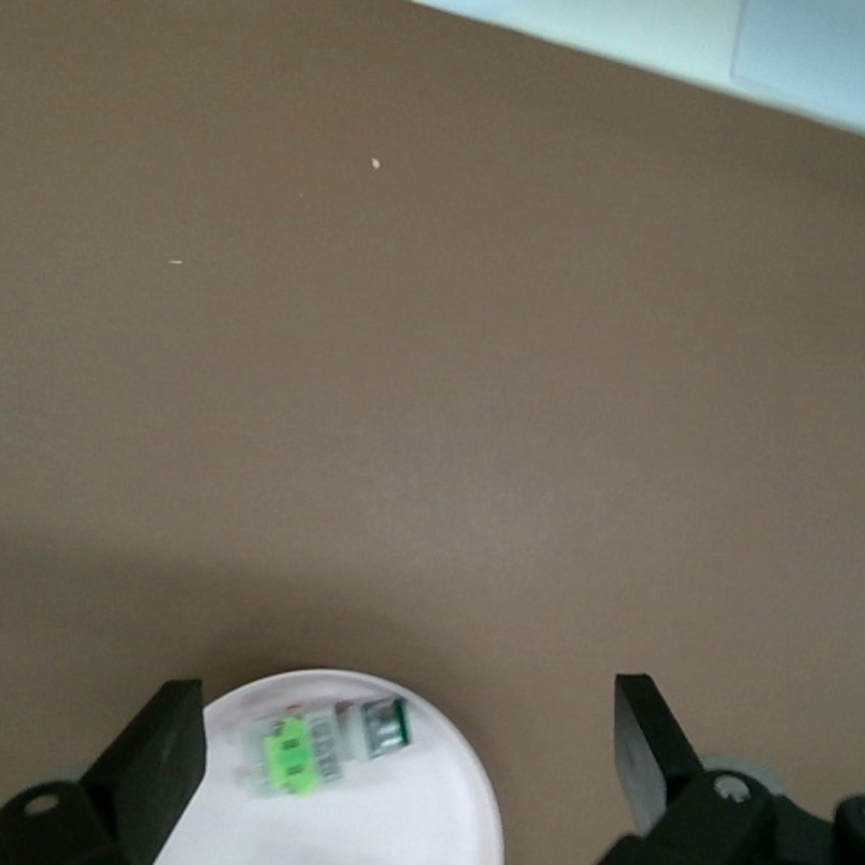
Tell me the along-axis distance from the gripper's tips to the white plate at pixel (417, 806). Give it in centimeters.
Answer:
Along the gripper's pointing direction, the white plate at pixel (417, 806) lies ahead of the fingertips by 17.5 centimeters.
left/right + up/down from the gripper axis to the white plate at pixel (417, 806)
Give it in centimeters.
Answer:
To line the gripper up with the white plate at pixel (417, 806) in its own frame, it should move 0.7 centimeters left and 15.2 centimeters down.
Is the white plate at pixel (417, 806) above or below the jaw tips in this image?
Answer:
The white plate at pixel (417, 806) appears below the jaw tips in the image.
